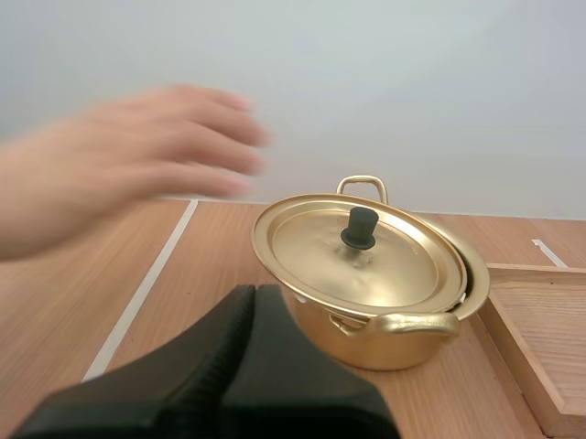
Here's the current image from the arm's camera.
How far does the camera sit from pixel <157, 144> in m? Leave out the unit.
0.176

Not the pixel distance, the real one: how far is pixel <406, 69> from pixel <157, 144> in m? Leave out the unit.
0.334

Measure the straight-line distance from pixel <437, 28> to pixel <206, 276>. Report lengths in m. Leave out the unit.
0.365

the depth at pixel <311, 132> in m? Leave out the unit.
0.451

